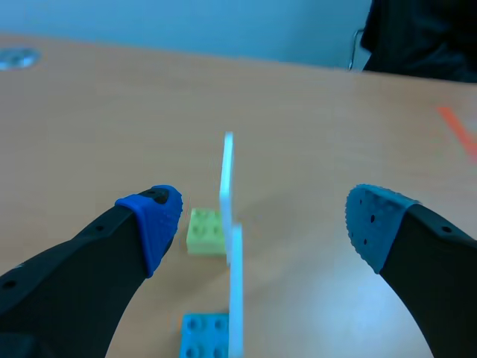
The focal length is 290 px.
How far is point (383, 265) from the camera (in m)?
0.105
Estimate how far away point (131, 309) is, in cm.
21.4
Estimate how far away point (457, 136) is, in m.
0.385
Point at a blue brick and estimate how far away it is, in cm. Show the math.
Position in the image: (203, 336)
Endpoints: (181, 335), (228, 335)
Size in pixels = 228 − 181 = 47 px
Actual size ≈ 2.9 cm
Depth = focal length × actual size / size in pixels = 290 × 2.9 / 47 = 17.9 cm
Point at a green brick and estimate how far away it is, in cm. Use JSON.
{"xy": [203, 230], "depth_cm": 23.2}
